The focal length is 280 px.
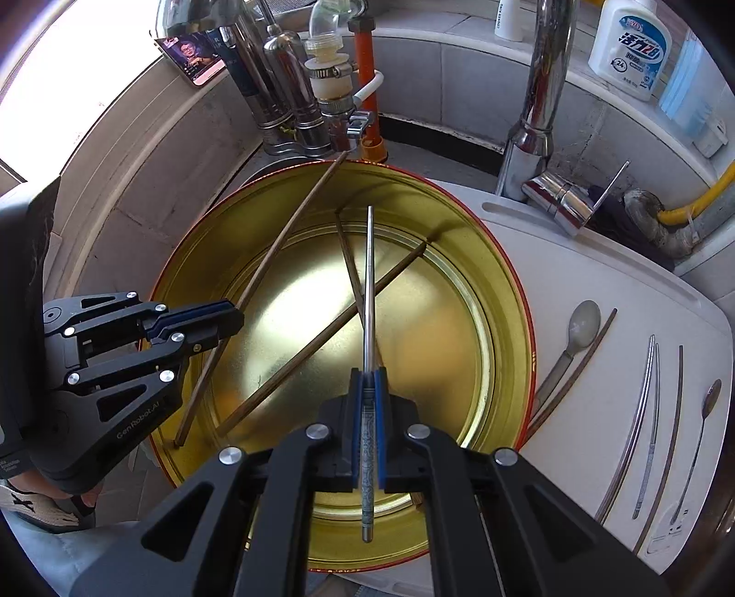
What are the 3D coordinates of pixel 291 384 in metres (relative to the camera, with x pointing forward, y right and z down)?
(0.220, -0.066, 0.065)

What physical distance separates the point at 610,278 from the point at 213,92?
0.551 m

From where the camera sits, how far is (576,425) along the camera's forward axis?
0.170m

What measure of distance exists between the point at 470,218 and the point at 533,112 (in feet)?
0.406

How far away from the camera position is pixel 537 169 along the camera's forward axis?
7.89 inches

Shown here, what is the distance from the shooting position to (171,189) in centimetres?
30.8

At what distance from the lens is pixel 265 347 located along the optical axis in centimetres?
23.4

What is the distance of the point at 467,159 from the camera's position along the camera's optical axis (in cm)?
32.0

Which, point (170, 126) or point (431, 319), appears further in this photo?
point (170, 126)

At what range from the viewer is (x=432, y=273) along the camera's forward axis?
22.8 cm

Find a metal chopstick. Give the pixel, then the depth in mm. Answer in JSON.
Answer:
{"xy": [369, 276], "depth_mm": 158}

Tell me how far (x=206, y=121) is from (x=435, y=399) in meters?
0.460

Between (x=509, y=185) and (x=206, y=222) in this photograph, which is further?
(x=509, y=185)

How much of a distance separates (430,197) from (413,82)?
0.845ft

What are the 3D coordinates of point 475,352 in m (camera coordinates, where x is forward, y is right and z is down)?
(0.202, 0.080, 0.036)

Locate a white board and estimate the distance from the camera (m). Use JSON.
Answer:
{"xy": [597, 285], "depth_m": 0.201}

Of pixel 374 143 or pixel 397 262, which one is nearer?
pixel 397 262

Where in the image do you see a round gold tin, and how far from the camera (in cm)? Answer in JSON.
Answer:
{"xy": [506, 294], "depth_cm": 15.4}

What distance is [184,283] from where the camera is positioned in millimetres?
209

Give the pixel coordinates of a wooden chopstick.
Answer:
(273, 249)

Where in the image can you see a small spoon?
(703, 427)

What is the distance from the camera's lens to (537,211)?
23.4cm
